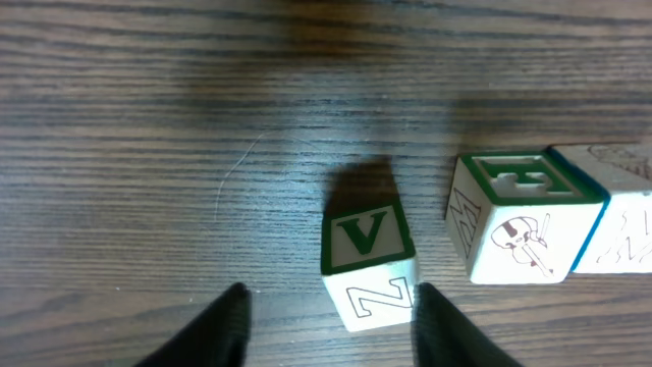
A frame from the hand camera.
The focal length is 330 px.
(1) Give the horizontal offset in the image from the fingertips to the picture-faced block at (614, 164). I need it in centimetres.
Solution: right: 8.5
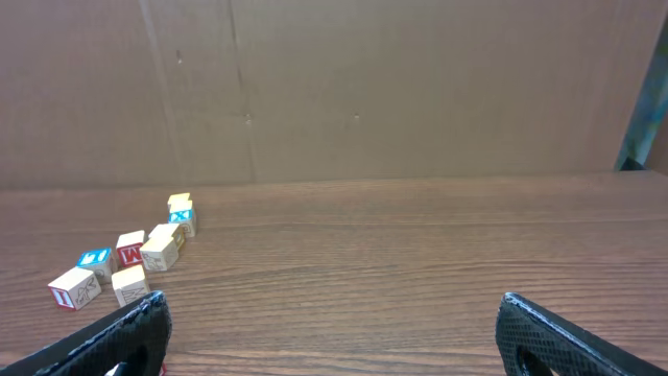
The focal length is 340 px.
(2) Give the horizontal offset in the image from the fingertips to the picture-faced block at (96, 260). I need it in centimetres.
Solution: left: 27.4
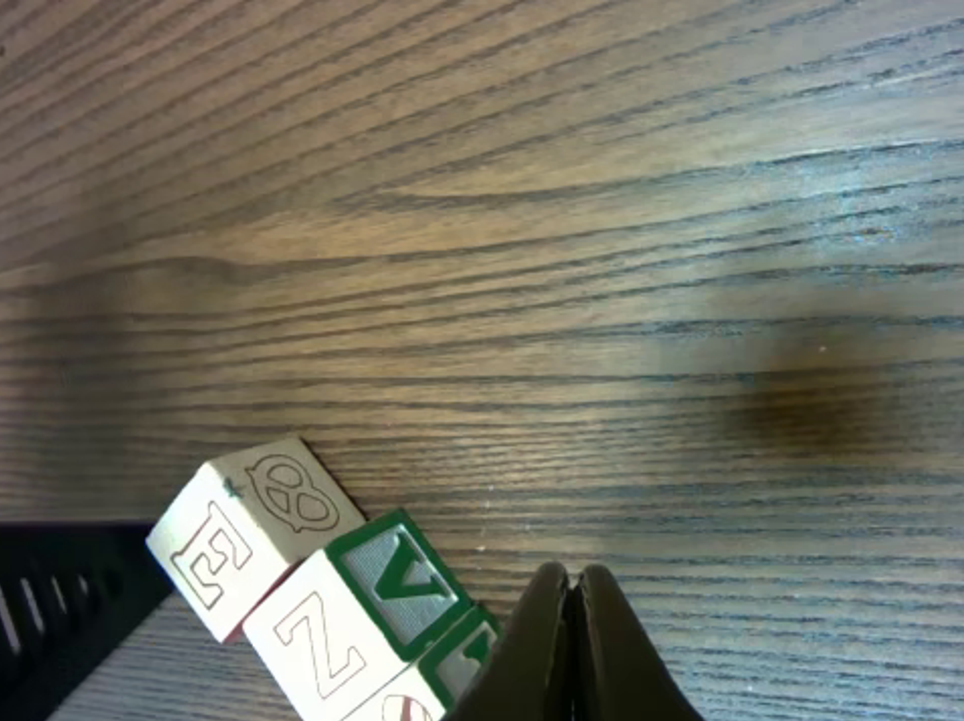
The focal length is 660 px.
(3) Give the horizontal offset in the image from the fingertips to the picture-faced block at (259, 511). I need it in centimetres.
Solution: left: 6.7
